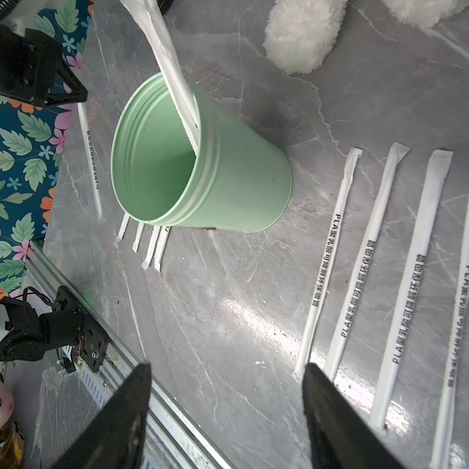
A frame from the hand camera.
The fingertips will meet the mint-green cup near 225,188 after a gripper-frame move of 0.004 m right, 0.024 m up and 0.130 m forward.
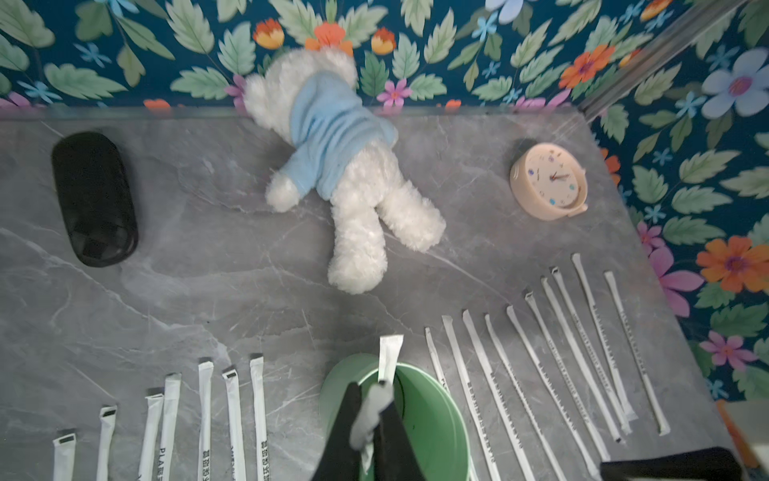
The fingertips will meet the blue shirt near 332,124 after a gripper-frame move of 0.046 m left, 0.061 m up and 0.278 m forward.
